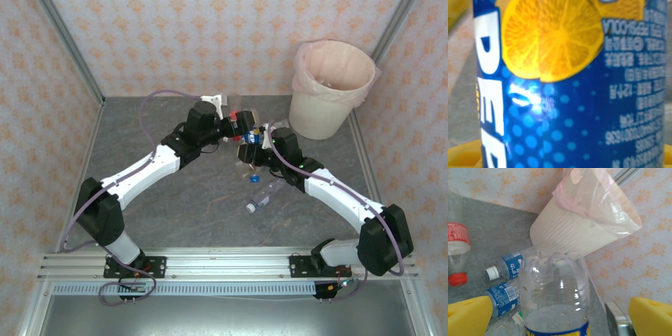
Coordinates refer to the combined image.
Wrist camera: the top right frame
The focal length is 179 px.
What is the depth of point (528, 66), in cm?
4.6
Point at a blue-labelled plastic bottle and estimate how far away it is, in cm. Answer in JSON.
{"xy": [569, 78], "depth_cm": 4.5}
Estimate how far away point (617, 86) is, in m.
0.046
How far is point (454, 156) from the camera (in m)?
0.064
